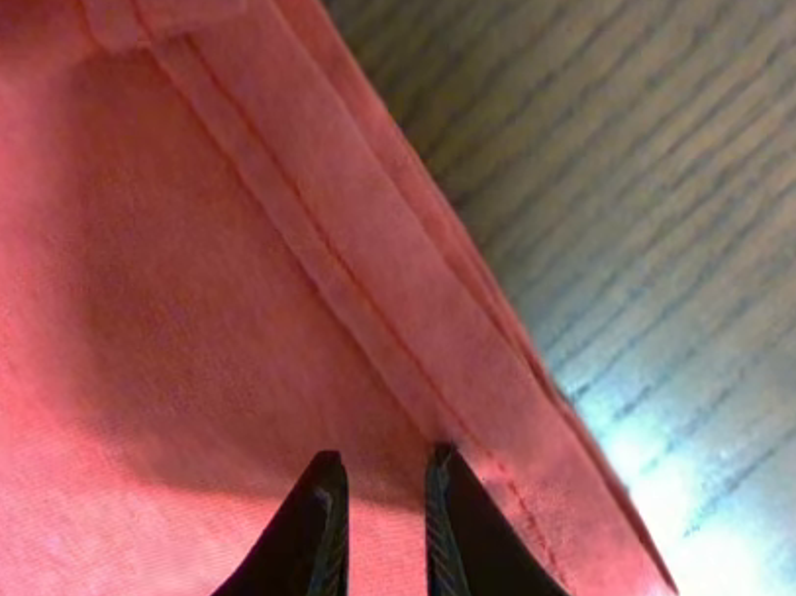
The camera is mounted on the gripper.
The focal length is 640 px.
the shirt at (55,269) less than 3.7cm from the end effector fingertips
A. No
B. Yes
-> A
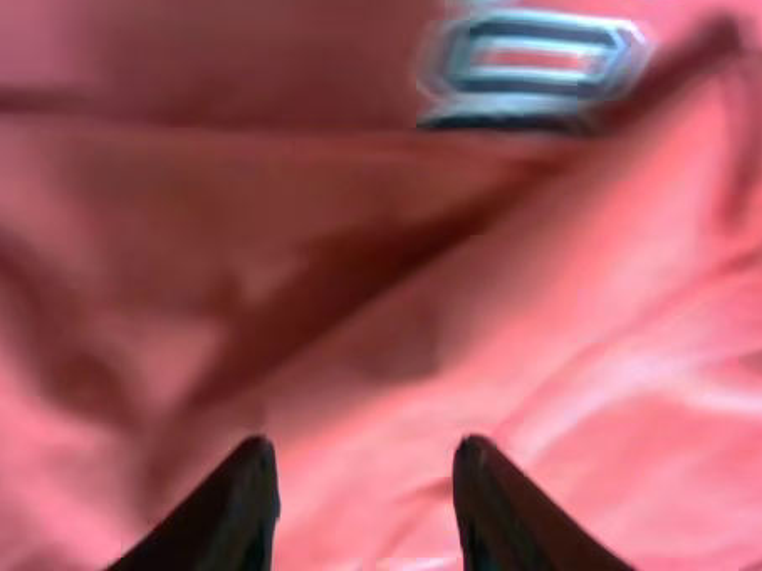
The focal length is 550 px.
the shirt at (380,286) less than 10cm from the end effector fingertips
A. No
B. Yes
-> B
